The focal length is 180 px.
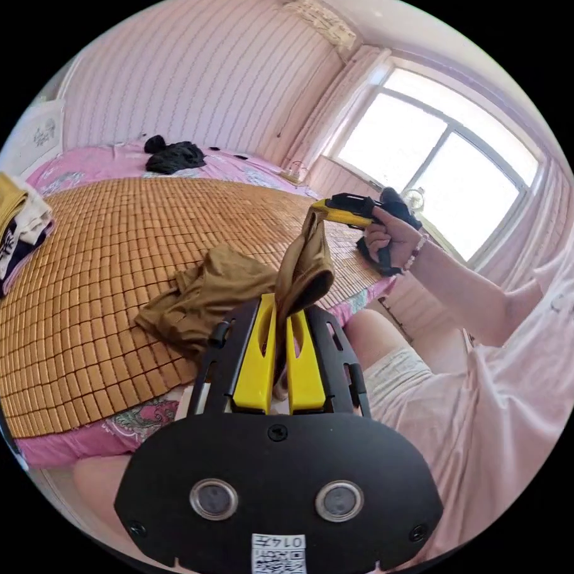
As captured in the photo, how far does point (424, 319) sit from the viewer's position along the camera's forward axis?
56.72 inches

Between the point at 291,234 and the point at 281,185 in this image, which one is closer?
the point at 291,234

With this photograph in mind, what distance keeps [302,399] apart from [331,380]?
1.5 centimetres

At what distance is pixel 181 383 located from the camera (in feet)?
0.654

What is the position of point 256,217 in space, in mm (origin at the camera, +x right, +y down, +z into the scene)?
(-115, -260, 630)

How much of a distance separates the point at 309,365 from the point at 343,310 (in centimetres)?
46.2

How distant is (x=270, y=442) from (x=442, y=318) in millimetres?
1943

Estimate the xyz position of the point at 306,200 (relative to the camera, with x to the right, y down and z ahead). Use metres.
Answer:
(0.132, -0.584, 1.116)

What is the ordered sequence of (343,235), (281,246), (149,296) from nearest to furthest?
(149,296)
(281,246)
(343,235)

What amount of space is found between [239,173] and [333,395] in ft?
3.999

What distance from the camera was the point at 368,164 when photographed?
1.564 metres

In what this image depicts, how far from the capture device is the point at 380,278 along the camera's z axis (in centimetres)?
78.2

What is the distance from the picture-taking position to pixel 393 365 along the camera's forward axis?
0.283 m

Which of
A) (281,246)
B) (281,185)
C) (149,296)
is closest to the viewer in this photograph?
(149,296)

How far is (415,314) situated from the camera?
1508 mm

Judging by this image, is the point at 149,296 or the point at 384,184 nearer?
the point at 149,296

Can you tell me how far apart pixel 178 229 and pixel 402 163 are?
2.065m

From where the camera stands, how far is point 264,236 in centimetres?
56.4

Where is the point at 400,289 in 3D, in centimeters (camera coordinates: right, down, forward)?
(115.7, 1.8, 158.0)

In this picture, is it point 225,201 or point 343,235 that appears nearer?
point 225,201

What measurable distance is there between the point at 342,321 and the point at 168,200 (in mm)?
682

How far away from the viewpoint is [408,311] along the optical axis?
156.0 cm

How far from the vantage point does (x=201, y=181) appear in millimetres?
664
